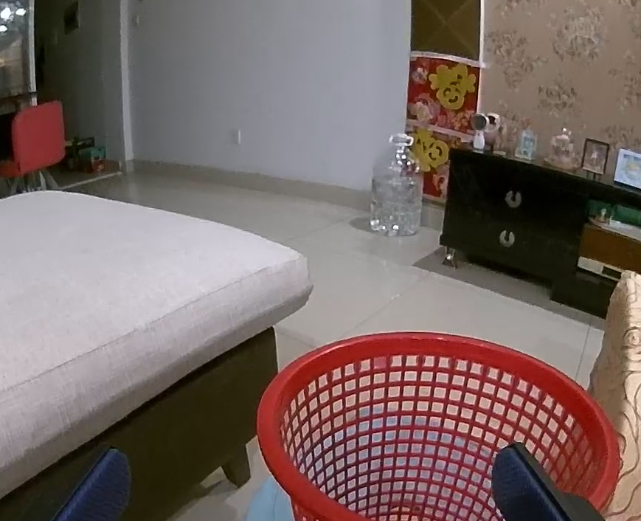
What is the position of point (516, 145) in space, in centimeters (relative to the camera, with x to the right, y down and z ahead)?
(70.0, -43.3, 150.4)

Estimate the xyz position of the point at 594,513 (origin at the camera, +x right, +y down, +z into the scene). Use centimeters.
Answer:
(5.6, 4.8, 6.9)

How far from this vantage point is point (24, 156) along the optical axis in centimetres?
182.1

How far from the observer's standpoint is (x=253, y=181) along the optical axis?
2.75 meters

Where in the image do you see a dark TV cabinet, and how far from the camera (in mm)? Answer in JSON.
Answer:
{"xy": [521, 218], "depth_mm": 1451}

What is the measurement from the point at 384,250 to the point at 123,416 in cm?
150.5

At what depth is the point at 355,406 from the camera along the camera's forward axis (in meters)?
0.33

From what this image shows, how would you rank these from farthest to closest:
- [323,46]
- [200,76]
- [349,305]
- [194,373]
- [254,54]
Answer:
[200,76], [254,54], [323,46], [349,305], [194,373]

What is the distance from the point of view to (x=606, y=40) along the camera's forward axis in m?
1.41

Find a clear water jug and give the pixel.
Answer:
[397, 188]

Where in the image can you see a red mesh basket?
[434,484]

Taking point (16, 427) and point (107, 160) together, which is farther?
point (107, 160)

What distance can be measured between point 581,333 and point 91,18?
425.7 cm

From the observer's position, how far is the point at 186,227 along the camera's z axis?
63.0 centimetres

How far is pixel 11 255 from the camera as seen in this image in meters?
0.53

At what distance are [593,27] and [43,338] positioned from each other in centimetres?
200.8

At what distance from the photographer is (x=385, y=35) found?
6.546 ft

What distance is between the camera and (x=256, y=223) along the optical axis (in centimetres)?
212.3

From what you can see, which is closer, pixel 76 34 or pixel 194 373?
pixel 194 373

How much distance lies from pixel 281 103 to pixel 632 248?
1940mm
